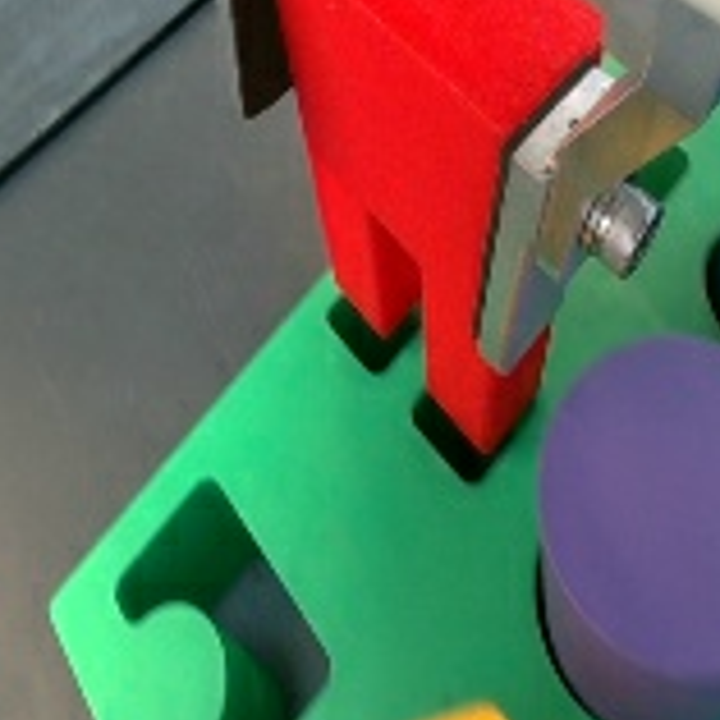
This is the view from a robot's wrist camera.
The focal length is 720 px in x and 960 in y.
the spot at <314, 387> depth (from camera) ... 219 millimetres
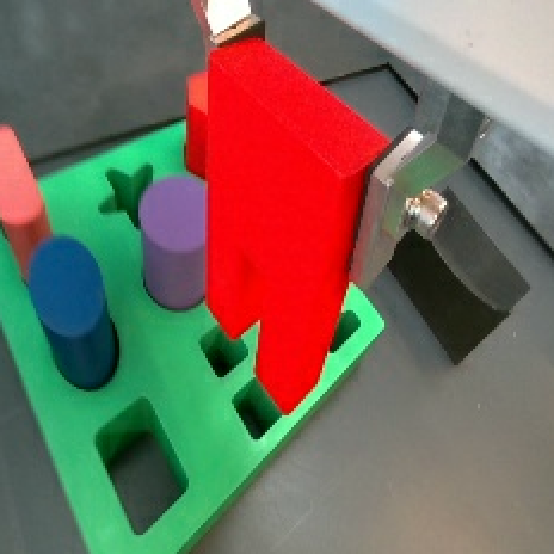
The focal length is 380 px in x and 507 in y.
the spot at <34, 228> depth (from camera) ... 219 millimetres
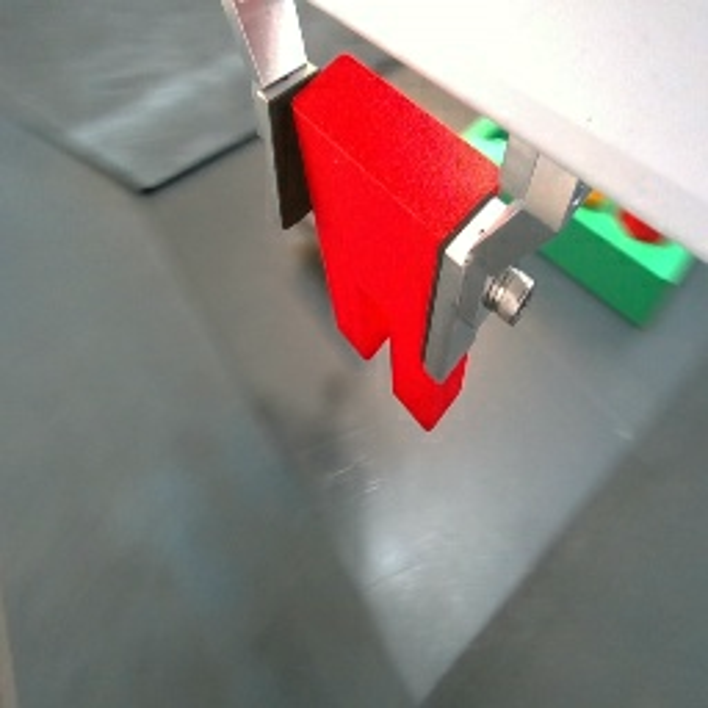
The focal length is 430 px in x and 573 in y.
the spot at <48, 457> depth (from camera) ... 235 millimetres
